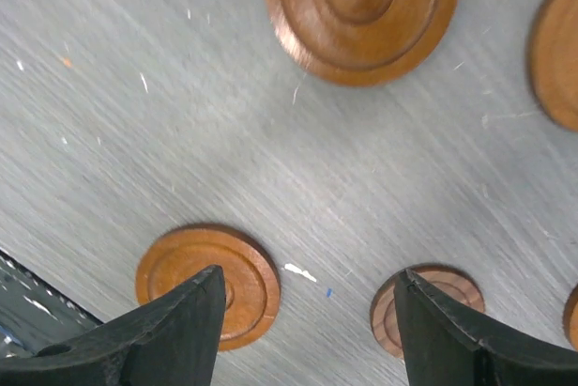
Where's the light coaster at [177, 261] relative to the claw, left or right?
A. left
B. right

A

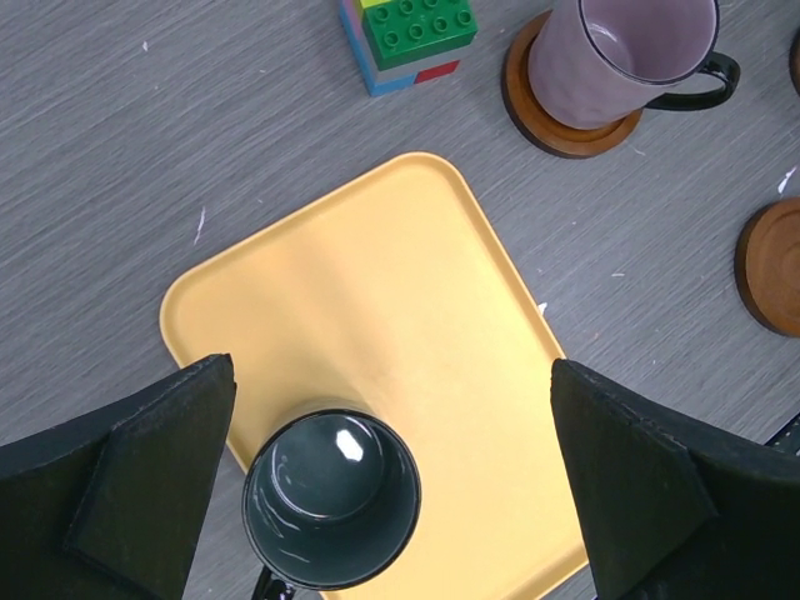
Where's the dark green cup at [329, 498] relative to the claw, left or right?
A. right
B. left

B

